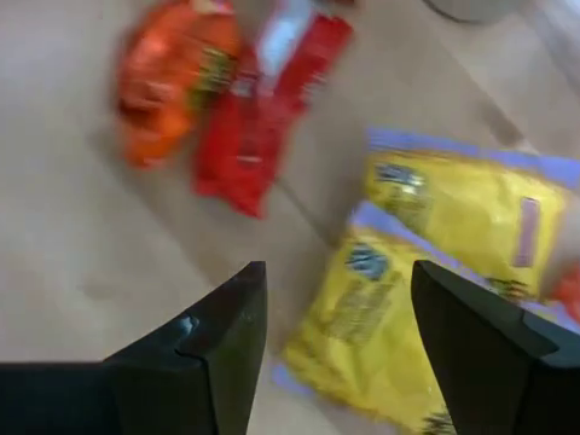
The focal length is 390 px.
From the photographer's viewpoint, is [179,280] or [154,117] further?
[179,280]

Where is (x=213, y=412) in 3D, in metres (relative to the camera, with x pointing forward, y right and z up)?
(0.061, -0.012, -0.030)

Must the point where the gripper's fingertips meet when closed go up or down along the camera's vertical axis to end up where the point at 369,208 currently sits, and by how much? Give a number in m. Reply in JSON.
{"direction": "up", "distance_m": 0.021}

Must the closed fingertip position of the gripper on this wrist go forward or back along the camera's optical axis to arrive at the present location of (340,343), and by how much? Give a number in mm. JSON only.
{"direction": "forward", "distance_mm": 24}

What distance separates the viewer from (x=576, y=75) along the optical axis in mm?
153

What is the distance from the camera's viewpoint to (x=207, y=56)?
14.3cm

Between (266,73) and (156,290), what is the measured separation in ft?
0.295

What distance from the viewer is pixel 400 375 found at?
0.126 metres

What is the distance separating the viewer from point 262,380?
0.149 m

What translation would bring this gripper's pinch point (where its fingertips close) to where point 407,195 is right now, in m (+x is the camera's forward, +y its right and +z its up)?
(0.024, 0.023, 0.025)

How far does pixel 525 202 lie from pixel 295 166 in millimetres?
85

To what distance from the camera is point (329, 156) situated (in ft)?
0.504

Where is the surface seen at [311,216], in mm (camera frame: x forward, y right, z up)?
(152, 8, 0)

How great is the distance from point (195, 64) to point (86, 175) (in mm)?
61

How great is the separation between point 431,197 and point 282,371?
0.085 metres

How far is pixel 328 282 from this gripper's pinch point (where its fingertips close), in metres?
0.026

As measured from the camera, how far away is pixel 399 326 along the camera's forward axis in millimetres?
127

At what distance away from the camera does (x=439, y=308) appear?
89 millimetres

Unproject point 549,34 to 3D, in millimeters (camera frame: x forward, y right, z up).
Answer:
(154, 107, 75)

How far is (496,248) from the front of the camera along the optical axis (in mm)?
134

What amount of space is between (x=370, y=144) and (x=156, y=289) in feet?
0.316

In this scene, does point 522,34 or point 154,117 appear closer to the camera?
point 154,117

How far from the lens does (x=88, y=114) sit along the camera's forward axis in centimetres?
15.7

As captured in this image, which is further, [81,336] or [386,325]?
[81,336]

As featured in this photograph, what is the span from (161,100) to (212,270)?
63 mm
